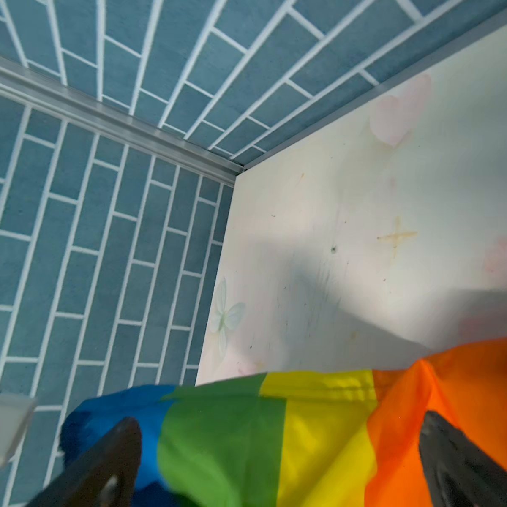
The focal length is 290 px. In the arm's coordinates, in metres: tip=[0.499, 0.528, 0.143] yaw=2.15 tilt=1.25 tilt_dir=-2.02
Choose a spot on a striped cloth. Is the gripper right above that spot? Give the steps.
Striped cloth: at (345, 430)
Where the gripper would land: (452, 424)
Error right in the image ≈ -0.029 m
Error up in the image ≈ -0.002 m
Image right, in the arm's axes = (cos(yaw), sin(yaw)) = (cos(2.15), sin(2.15)) = (-0.547, 0.837)
Image up, in the arm's axes = (-sin(yaw), cos(yaw)) = (-0.837, -0.547)
Move = error right × image right + error up × image up = -0.029 × (-0.547, 0.837) + (-0.002) × (-0.837, -0.547) = (0.018, -0.023) m
New position = tip + move = (0.499, 0.528) + (0.018, -0.023) = (0.517, 0.505) m
Length of the move = √(0.018² + (-0.023)²) = 0.029 m
Lined up (within 0.02 m)? 0.029 ≥ 0.02, so no
